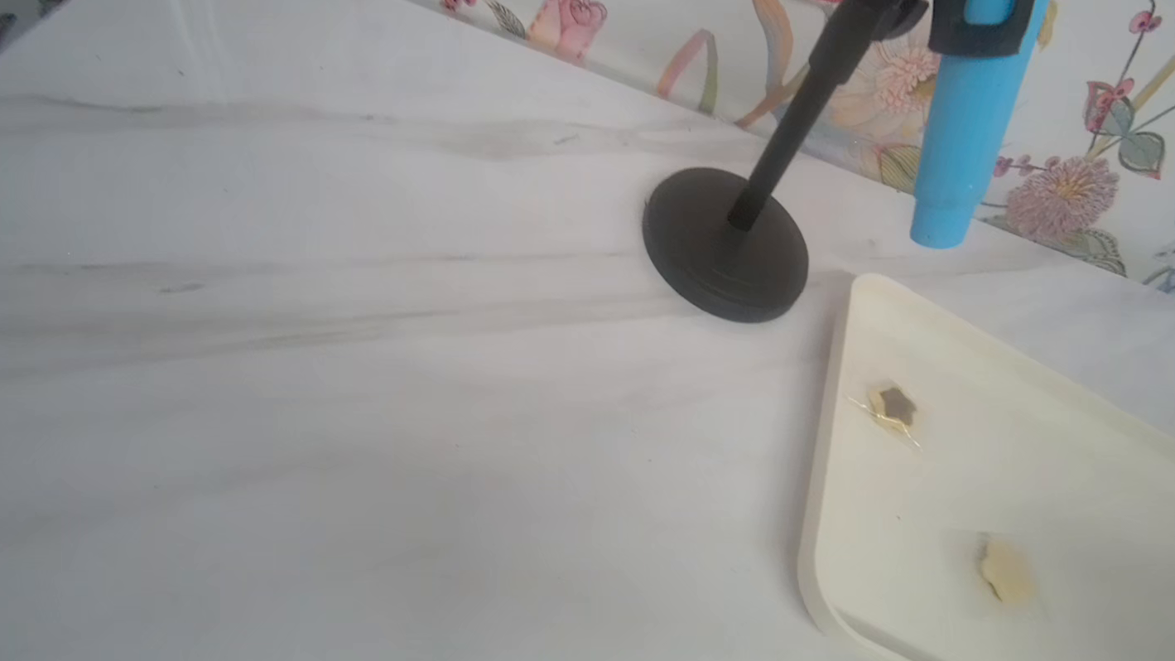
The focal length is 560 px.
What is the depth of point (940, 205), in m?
0.255
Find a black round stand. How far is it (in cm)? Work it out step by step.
Position in the image: (735, 274)
Edge pixels: (650, 195), (798, 296)
Size in the image = sqrt((798 - 650)^2 + (296 - 195)^2) = 179 px
Actual size ≈ 10.6 cm
Distance = focal length * actual size / size in the image = 560 * 10.6 / 179 = 33.2 cm
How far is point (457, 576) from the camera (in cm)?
21.6
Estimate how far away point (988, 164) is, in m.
0.243
